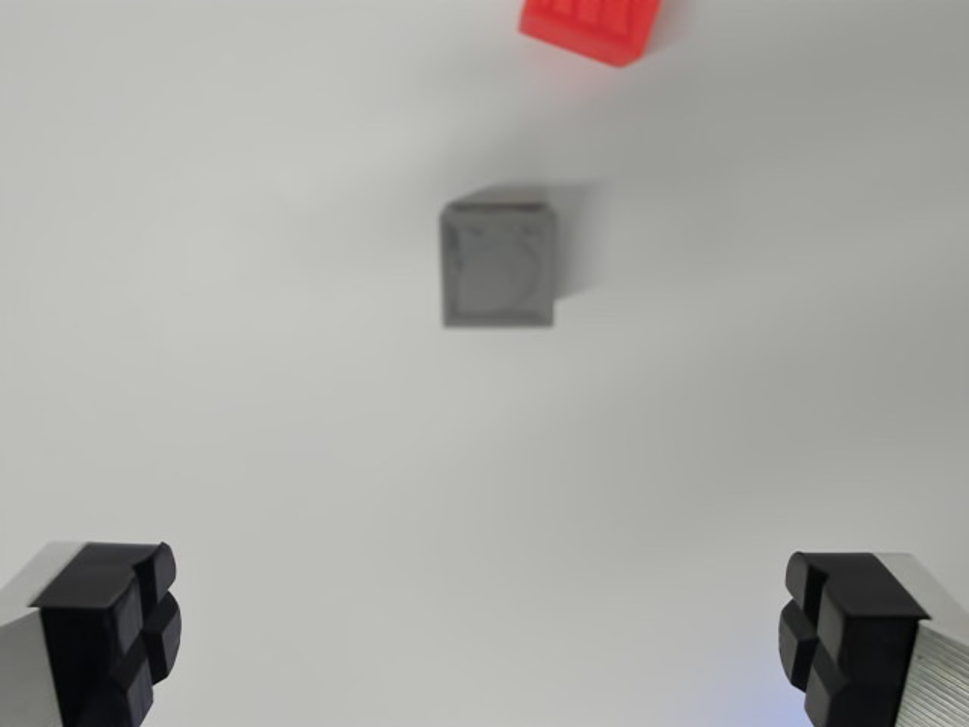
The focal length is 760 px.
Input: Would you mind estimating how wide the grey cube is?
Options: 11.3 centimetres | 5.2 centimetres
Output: 5.2 centimetres
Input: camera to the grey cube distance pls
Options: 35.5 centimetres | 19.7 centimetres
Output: 35.5 centimetres
